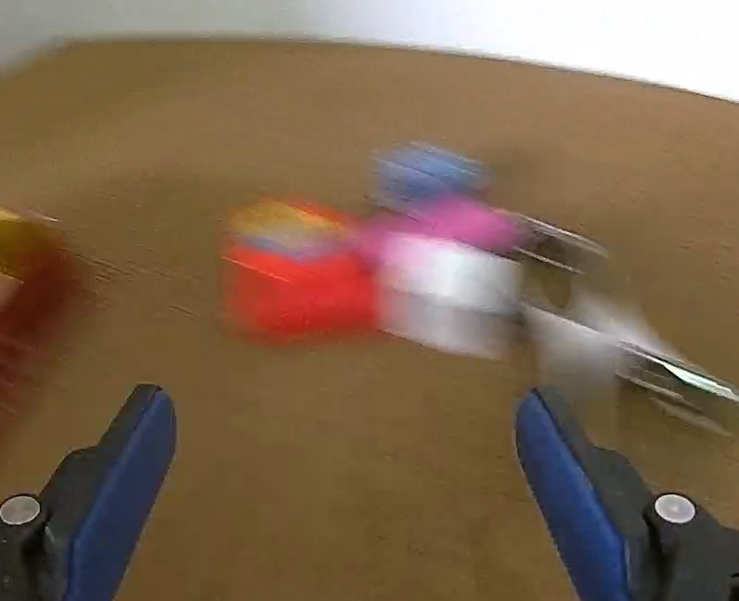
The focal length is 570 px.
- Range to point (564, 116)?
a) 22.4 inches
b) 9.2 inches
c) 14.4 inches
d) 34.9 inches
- c
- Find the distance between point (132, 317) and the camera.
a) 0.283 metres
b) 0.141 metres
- a
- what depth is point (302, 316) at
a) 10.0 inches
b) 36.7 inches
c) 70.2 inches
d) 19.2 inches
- a
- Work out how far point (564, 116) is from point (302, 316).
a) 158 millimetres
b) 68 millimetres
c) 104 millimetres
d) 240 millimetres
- d
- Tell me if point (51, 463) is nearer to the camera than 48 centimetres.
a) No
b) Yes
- b
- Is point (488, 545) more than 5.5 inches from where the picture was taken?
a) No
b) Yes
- b
